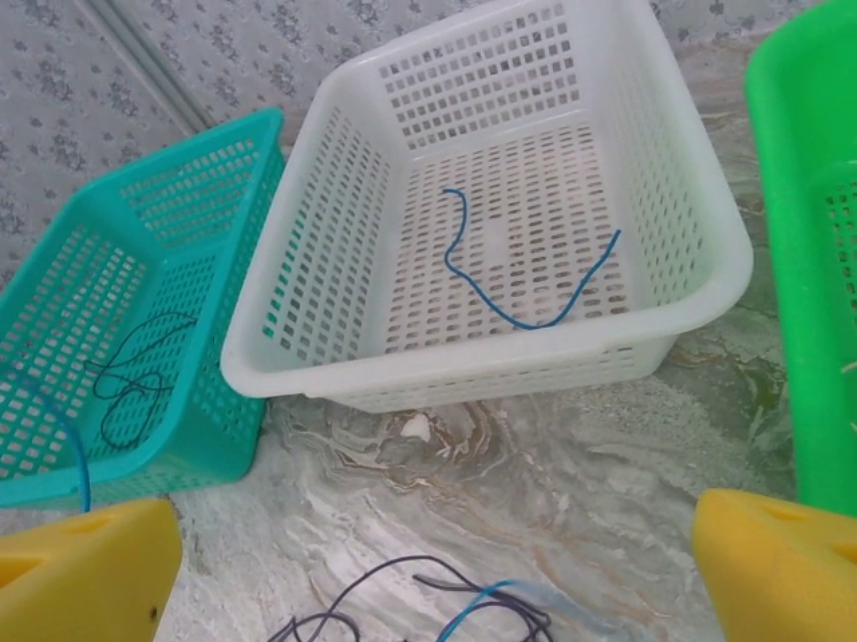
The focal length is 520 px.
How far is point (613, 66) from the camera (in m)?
0.398
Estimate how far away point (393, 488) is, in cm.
32.0
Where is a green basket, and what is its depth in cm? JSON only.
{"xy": [801, 74], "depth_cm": 29.0}
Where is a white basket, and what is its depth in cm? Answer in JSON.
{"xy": [552, 110], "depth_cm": 46.4}
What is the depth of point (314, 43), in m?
0.643
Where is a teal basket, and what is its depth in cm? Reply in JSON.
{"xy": [129, 284], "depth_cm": 54.8}
